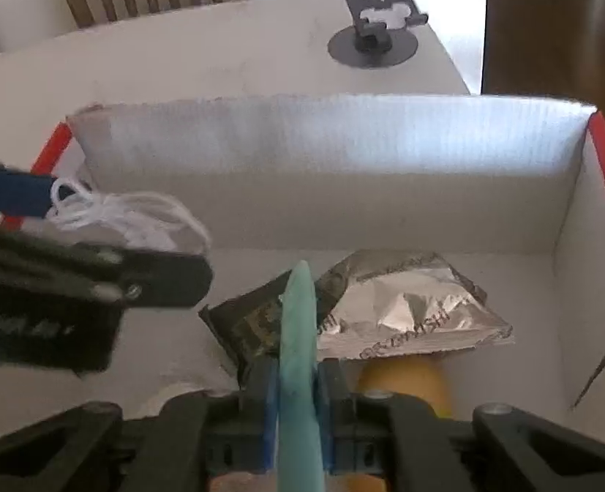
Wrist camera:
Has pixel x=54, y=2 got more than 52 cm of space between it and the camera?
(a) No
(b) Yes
b
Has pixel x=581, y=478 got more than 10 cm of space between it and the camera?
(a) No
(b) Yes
a
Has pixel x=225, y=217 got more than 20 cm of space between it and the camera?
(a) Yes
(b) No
a
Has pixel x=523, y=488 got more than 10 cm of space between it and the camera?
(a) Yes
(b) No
b
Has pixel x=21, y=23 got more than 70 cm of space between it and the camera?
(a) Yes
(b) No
a
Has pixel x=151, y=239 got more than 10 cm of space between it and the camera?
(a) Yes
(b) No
a
